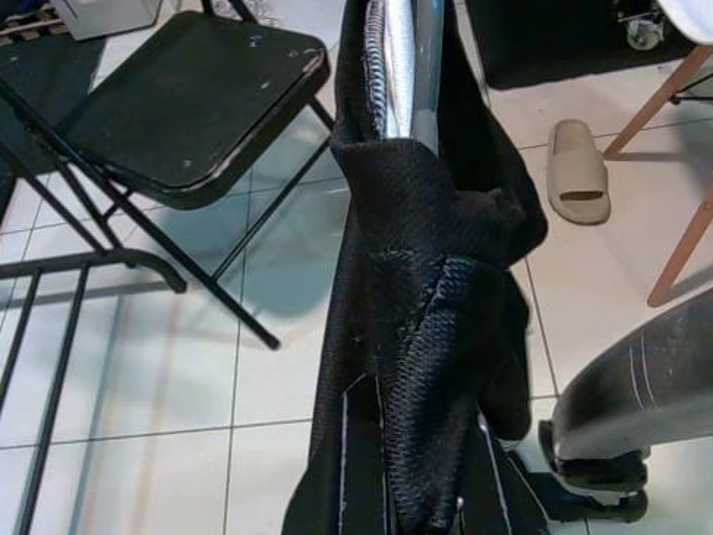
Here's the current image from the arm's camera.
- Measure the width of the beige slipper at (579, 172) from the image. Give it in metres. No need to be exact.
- I'd say 0.11m.
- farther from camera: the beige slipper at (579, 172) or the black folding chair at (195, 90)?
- The beige slipper, it's more distant.
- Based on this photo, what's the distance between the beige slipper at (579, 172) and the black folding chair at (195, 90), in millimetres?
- My estimate is 710mm.
